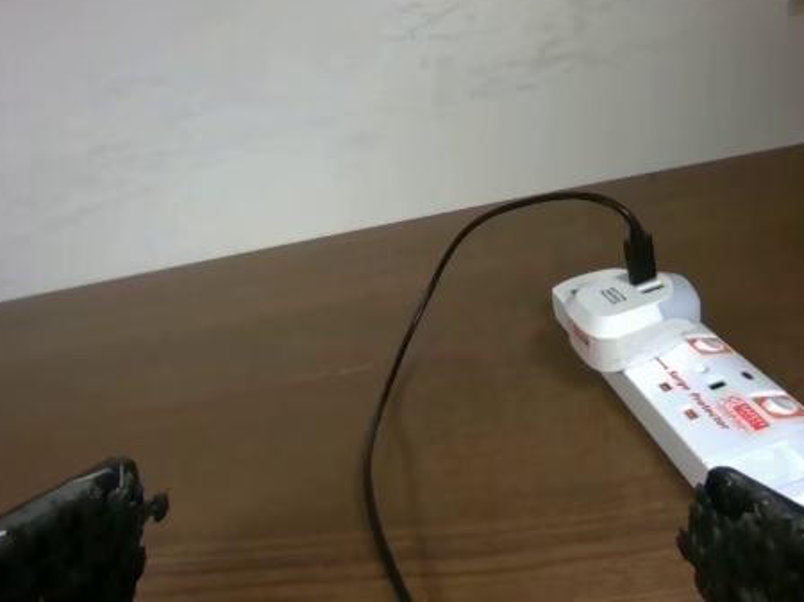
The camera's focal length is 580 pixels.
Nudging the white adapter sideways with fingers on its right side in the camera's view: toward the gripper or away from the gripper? toward the gripper
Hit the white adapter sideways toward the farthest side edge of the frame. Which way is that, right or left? left
